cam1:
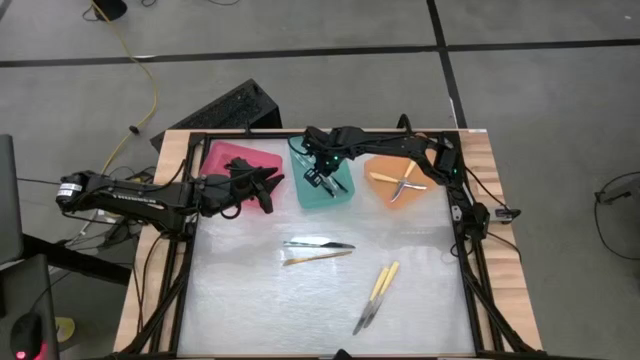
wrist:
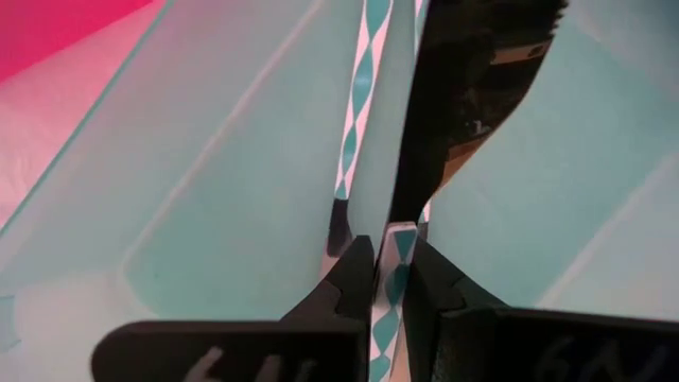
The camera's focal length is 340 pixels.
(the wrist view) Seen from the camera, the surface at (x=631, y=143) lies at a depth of 16cm.
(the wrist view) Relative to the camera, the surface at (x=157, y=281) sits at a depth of 17cm.
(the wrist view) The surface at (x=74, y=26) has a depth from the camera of 16cm.
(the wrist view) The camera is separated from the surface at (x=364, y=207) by 16cm.
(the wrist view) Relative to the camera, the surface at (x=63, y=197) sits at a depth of 18cm.
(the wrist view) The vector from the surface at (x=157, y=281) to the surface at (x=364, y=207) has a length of 11cm.
